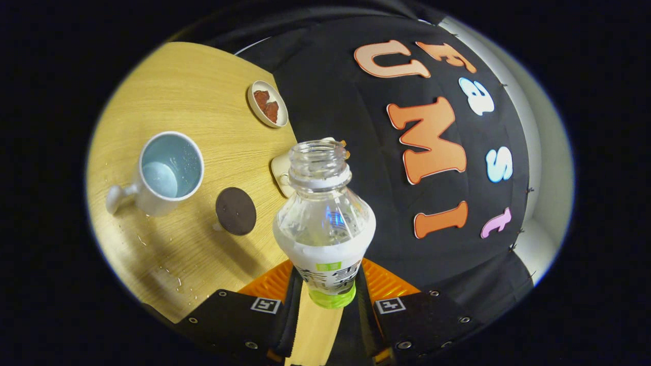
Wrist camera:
<question>Depth to the bottle located at [324, 224], please. No need to be exact. Tell me briefly.</question>
<answer>The depth of the bottle located at [324, 224] is 79 millimetres.</answer>
<question>Depth to the spot at pixel [331, 283], please. No need to be exact. Tell me briefly.</question>
<answer>The depth of the spot at pixel [331, 283] is 98 millimetres.</answer>
<question>Depth to the spot at pixel [463, 155], please. No need to be exact. Tell me briefly.</question>
<answer>The depth of the spot at pixel [463, 155] is 498 millimetres.</answer>
<question>Depth to the spot at pixel [400, 154], please. No need to be exact. Tell me briefly.</question>
<answer>The depth of the spot at pixel [400, 154] is 561 millimetres.</answer>
<question>Depth to the spot at pixel [335, 93], please. No need to be exact. Tell me briefly.</question>
<answer>The depth of the spot at pixel [335, 93] is 554 millimetres.</answer>
